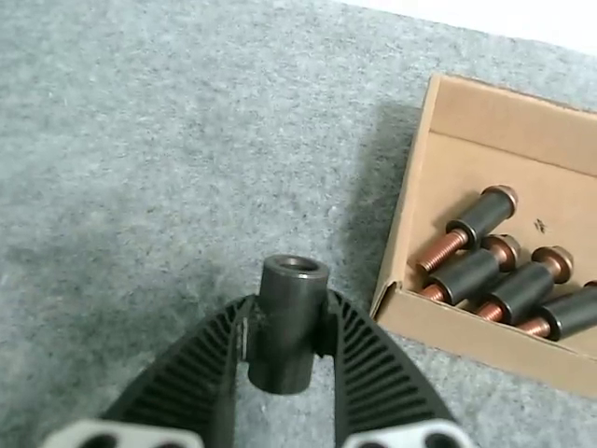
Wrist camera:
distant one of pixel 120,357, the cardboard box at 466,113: cardboard box at 466,113
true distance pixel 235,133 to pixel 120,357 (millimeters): 144
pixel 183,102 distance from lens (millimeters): 270
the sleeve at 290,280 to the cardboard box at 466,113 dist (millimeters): 198
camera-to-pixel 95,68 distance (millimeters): 280
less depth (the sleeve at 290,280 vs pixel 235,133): sleeve at 290,280
